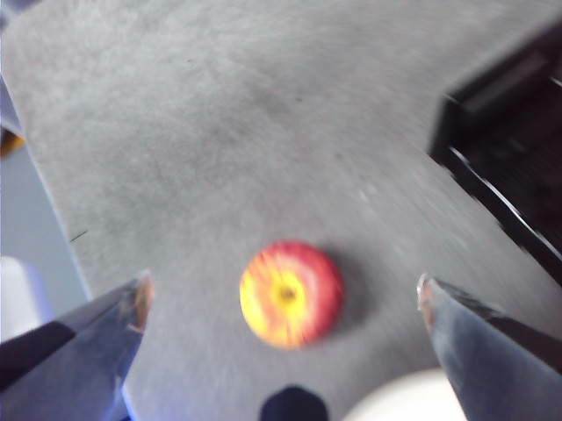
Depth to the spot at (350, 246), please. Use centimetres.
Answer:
31 centimetres
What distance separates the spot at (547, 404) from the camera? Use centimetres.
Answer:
8 centimetres
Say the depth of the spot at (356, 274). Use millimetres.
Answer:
302 millimetres
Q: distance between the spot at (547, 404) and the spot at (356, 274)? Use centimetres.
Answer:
22 centimetres
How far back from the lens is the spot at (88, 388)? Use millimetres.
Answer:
95 millimetres
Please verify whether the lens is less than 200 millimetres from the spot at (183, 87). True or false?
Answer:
false
